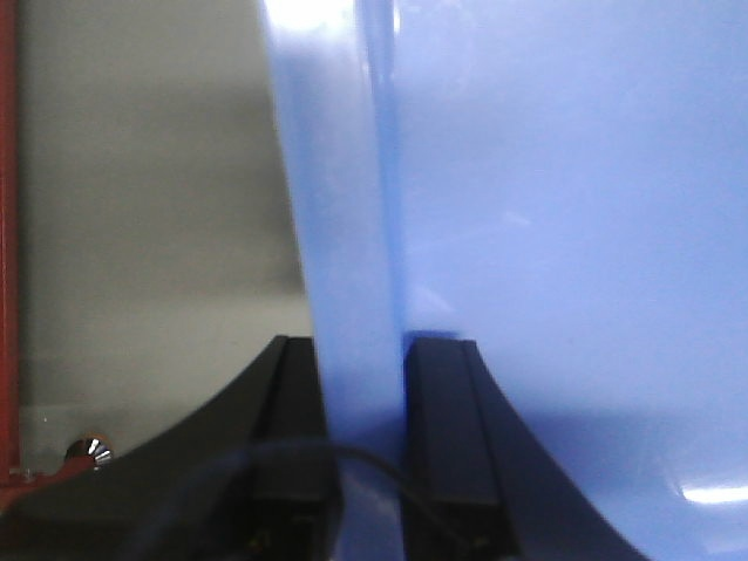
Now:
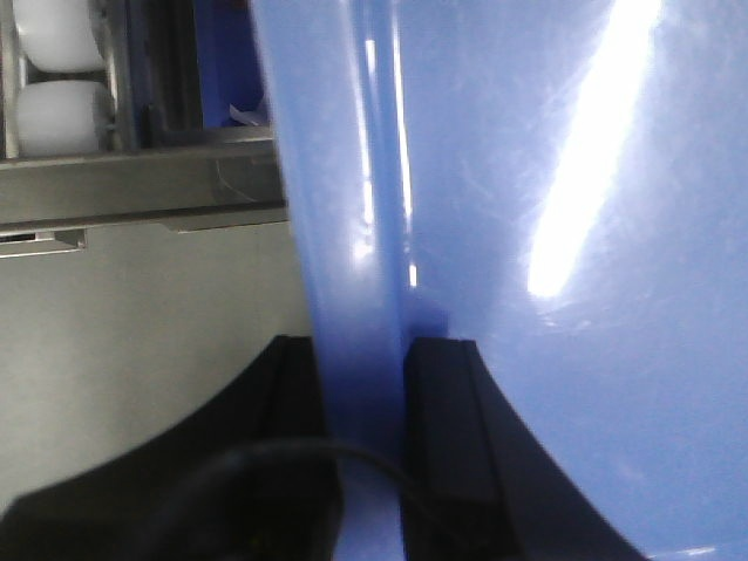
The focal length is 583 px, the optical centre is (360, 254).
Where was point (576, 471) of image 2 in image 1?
[590, 487]
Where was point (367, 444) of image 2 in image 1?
moved
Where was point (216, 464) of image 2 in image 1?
on the gripper
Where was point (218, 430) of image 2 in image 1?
on the gripper
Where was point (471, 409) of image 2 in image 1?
on the gripper
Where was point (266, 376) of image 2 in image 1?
on the gripper
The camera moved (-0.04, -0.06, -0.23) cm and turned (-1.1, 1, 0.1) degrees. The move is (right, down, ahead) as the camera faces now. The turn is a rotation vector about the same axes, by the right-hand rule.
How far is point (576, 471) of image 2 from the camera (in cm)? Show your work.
Same point in image 1: (590, 487)
Lens distortion: small
Corrected for the turn = (590, 487) rotated by (1.1, -1, -0.1) degrees = (577, 472)
Shift in x = 577 - 576 = 1 px, too small to triangulate
Estimated depth ≈ 14.8 cm
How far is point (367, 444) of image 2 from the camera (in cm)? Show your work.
Same point in image 1: it moved, so can't triangulate
Estimated depth ≈ 9.7 cm
